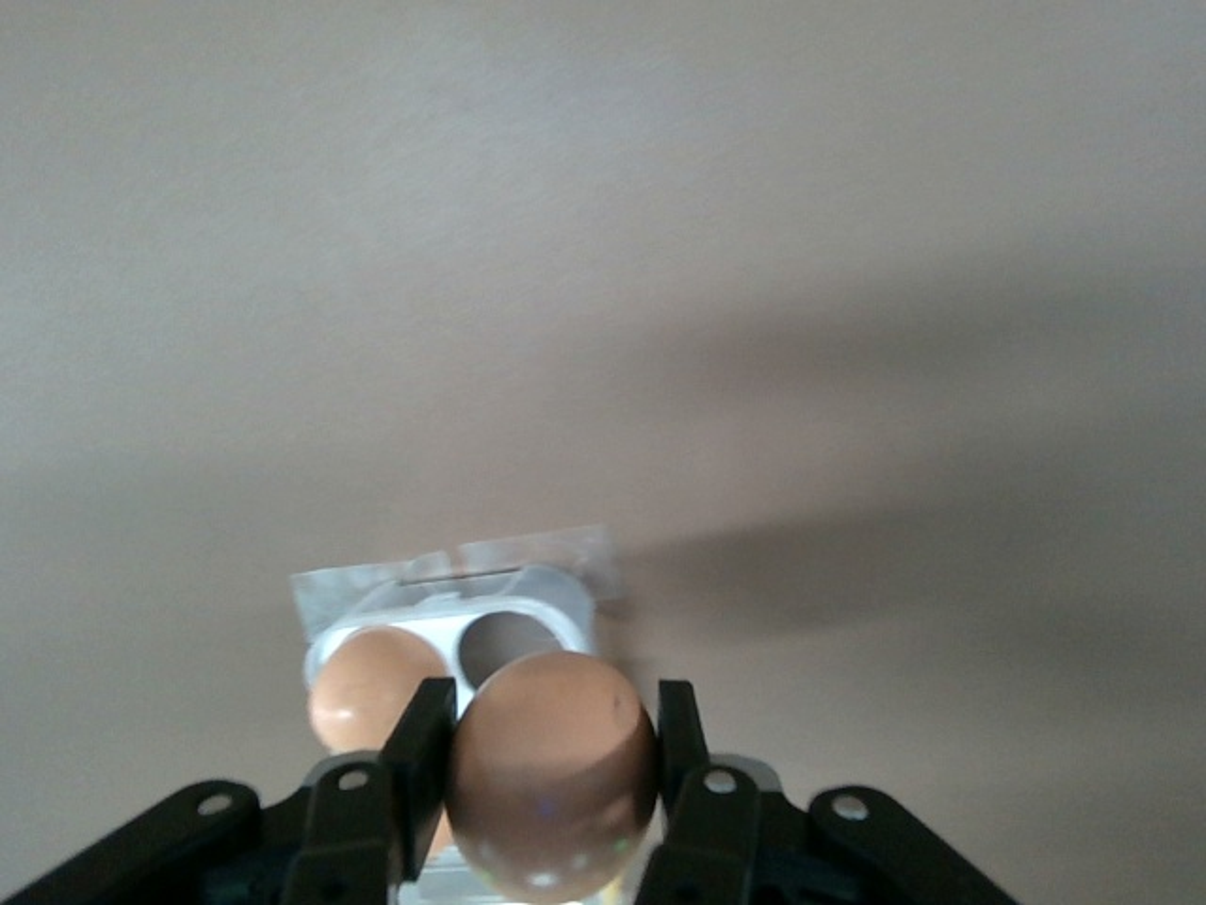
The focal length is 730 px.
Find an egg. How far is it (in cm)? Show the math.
Pixel: (362, 692)
Opposite edges: (322, 739), (414, 634)
Apparent span = √((414 − 322)² + (739 − 634)²) = 140 px
Physical span ≈ 4.3 cm
Distance from the camera = focal length × physical span / apparent span = 730 × 4.3 / 140 = 22.4 cm
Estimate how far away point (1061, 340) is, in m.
0.230
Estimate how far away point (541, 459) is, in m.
0.264
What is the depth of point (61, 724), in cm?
32.9
